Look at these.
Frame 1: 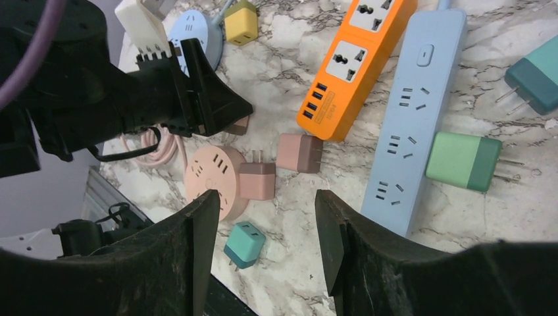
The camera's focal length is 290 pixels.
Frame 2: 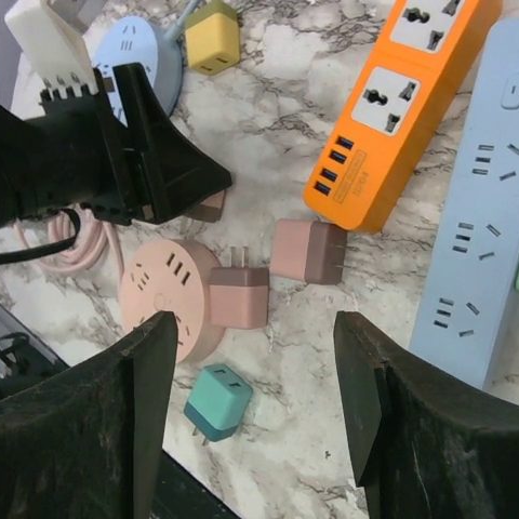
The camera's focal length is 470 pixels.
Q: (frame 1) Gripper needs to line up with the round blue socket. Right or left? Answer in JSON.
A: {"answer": "left"}
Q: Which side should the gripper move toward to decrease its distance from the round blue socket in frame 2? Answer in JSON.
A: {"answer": "left"}
